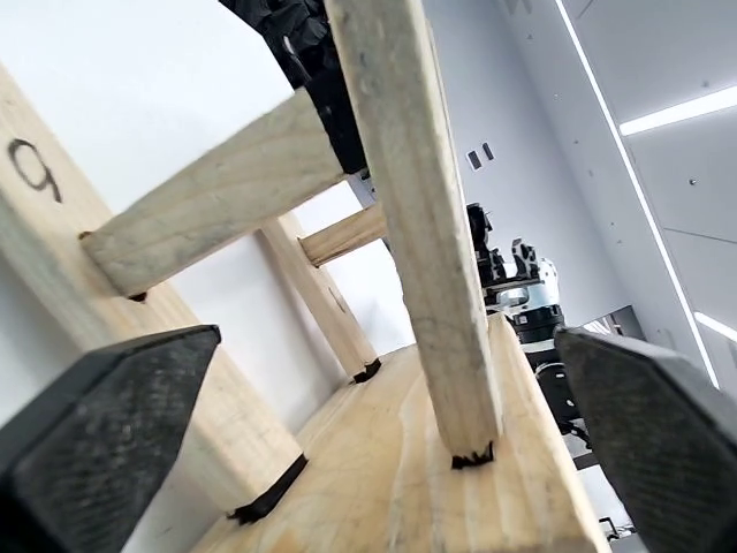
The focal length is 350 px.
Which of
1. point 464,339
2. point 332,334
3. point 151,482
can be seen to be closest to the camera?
point 151,482

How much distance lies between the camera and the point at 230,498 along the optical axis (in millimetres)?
134

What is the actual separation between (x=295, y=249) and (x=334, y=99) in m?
0.20

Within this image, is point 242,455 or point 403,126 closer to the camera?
point 403,126

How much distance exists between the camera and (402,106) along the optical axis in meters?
0.08

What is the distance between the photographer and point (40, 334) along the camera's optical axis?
13.2 cm

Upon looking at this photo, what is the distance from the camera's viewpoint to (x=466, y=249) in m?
0.09

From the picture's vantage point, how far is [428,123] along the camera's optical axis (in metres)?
0.08

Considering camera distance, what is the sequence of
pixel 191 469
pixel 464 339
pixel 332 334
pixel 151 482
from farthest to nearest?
1. pixel 332 334
2. pixel 191 469
3. pixel 464 339
4. pixel 151 482

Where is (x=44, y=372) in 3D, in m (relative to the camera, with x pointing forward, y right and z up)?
(0.128, -0.123, -0.026)

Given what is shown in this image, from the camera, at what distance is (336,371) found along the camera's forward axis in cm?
31.5

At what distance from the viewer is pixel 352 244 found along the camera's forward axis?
0.940 feet

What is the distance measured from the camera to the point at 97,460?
2.08 inches

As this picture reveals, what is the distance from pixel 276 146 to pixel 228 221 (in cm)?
2.9

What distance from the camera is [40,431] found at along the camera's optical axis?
0.150 feet

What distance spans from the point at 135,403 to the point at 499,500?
81 millimetres

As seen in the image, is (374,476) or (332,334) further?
(332,334)

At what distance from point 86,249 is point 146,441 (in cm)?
10.0

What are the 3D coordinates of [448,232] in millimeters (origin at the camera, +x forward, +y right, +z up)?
(89, 18, 18)

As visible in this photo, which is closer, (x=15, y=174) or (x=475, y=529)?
(x=475, y=529)

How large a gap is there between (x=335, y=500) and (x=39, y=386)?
0.11m

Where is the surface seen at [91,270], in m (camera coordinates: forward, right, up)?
(0.126, -0.104, 0.011)

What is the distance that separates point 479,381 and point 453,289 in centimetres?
2.7
